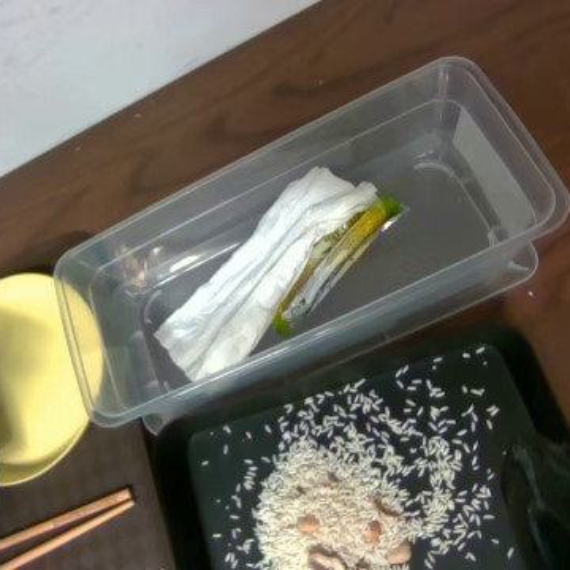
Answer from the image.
how far do the fingers have to go forward to get to the white napkin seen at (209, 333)
In cm, please. -> 28.4 centimeters.
Which side would I find the white napkin on relative to my fingers, left or right? -> Left.
Which way should the end effector shift to line up with the black tray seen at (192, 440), left or right? -> Left.
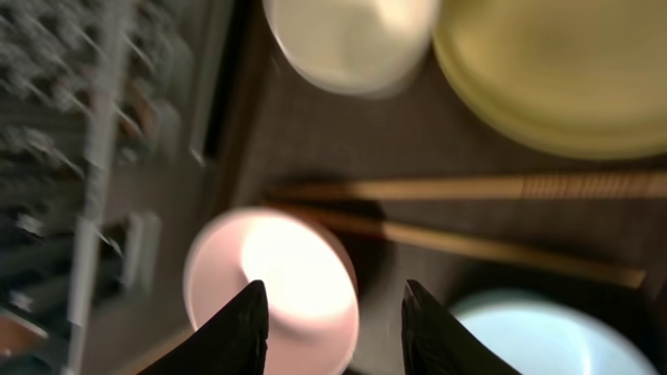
how far do the fingers have to go forward to get to the wooden chopstick seen at (490, 250)
In cm, please. -> 10.8 centimeters.
Which side would I find the wooden chopstick seen at (490, 250) on relative to my fingers, left or right? -> Right.
